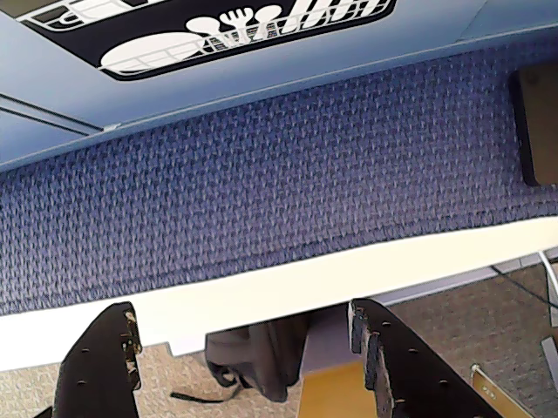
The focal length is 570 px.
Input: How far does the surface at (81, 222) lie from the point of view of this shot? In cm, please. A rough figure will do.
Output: 30 cm
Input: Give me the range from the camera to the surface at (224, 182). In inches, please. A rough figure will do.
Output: 12 in
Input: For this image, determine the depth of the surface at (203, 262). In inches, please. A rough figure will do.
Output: 12 in
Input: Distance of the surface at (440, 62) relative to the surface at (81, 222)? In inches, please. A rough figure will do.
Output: 8 in
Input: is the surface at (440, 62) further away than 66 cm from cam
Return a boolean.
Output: false
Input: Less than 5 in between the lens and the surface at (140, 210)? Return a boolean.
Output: false
